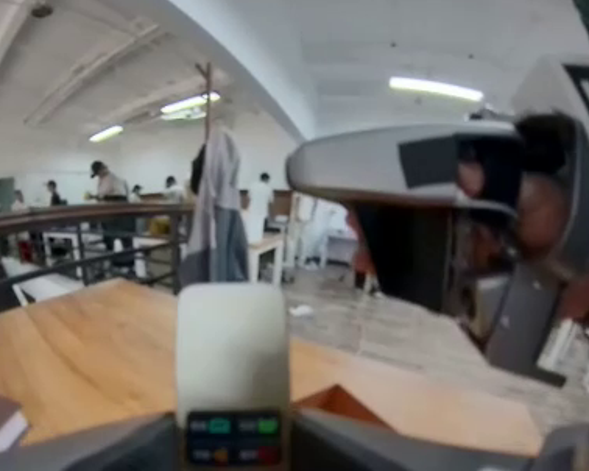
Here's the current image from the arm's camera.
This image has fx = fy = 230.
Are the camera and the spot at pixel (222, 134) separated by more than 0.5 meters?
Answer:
yes
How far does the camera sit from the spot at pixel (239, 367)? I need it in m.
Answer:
0.07 meters
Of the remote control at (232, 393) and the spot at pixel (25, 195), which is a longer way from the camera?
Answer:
the spot at pixel (25, 195)
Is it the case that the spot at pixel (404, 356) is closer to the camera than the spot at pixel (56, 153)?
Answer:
yes
